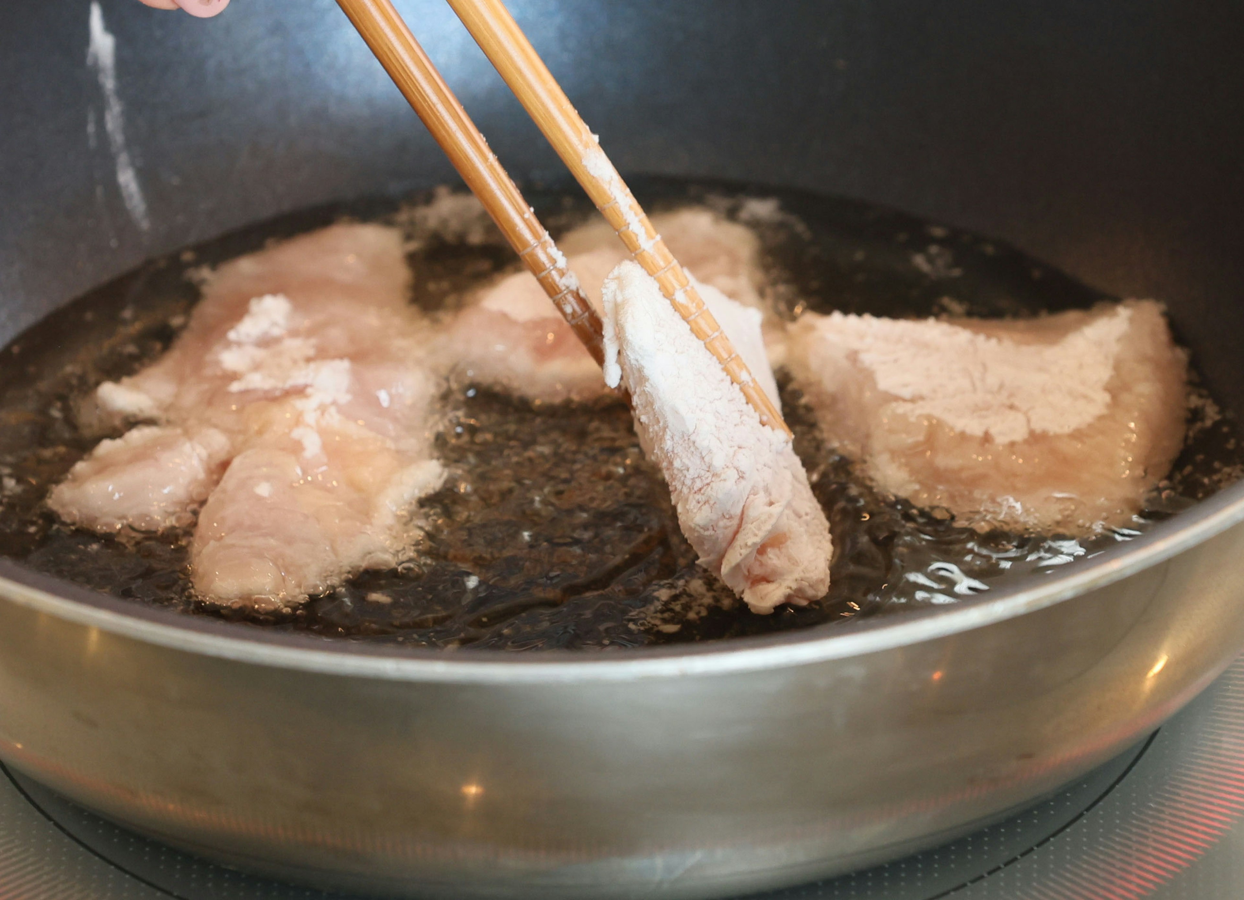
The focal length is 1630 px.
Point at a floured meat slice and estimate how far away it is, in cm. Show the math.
Position in the image: (276, 423)
Endpoints: (190, 558), (403, 255)
Size in pixels = sqrt((403 - 190)^2 + (558 - 255)^2) = 370 px
Physical size ≈ 7.4 cm
Distance = focal length * physical size / size in pixels = 1630 * 7.4 / 370 = 32.6 cm
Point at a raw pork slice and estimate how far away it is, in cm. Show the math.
Position in the image: (1004, 410)
Endpoints: (799, 384), (1183, 428)
Size in pixels = sqrt((1183 - 799)^2 + (428 - 384)^2) = 387 px
Physical size ≈ 7.7 cm
Distance = focal length * physical size / size in pixels = 1630 * 7.7 / 387 = 32.4 cm
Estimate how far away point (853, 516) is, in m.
0.312
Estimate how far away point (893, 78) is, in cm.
39.9
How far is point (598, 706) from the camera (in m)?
0.213
